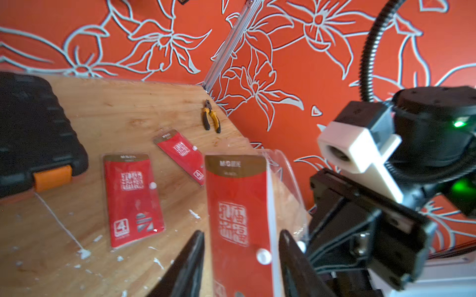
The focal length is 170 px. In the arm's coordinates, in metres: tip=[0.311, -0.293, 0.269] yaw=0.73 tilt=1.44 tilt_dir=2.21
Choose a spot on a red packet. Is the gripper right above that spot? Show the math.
Red packet: at (136, 220)
Going straight down, the gripper lands: below the image
Offset right in the image ~ -0.054 m
Offset up in the image ~ 0.110 m
Image right, in the arm's axes = (cos(yaw), sin(yaw)) = (cos(0.73), sin(0.73)) = (0.745, 0.667)
Image up, in the arm's axes = (-sin(yaw), cos(yaw)) = (-0.667, 0.745)
Move = offset right * image right + offset up * image up = -0.054 * (0.745, 0.667) + 0.110 * (-0.667, 0.745) = (-0.114, 0.046) m
Target = tip + move = (0.311, -0.293) + (-0.114, 0.046) = (0.197, -0.247) m
Distance to move = sqrt((-0.114)**2 + 0.046**2) = 0.123 m
Lined up (within 0.02 m)? 0.123 >= 0.02, so no
